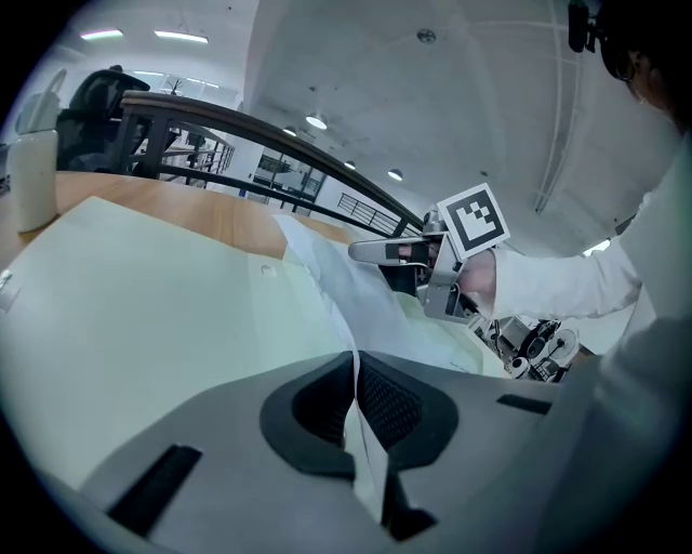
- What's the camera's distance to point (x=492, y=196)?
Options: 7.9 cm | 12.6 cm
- 12.6 cm
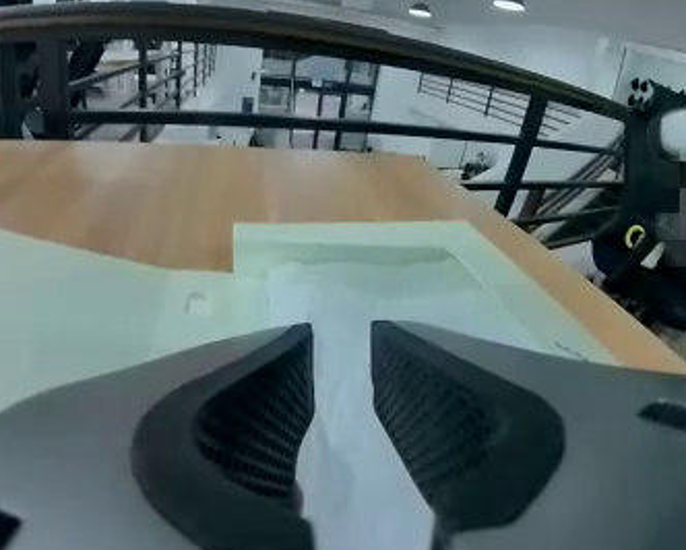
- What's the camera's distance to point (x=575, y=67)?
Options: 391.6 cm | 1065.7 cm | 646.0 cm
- 391.6 cm
